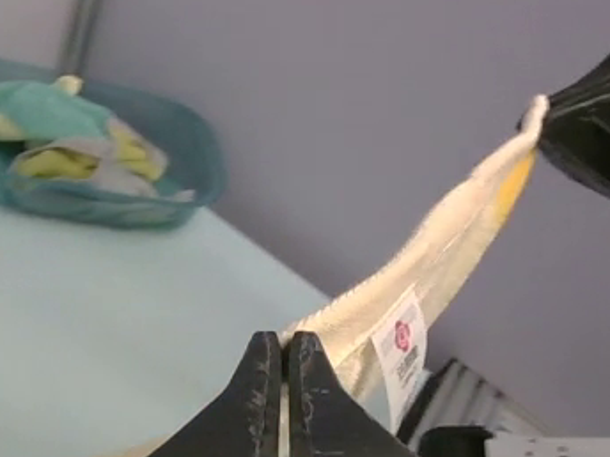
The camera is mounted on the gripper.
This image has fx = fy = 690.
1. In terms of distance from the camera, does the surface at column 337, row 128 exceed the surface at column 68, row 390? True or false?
True.
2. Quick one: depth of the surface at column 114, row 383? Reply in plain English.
It's about 69.3 cm away.
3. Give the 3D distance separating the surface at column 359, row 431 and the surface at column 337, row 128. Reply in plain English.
They're about 84.1 cm apart.
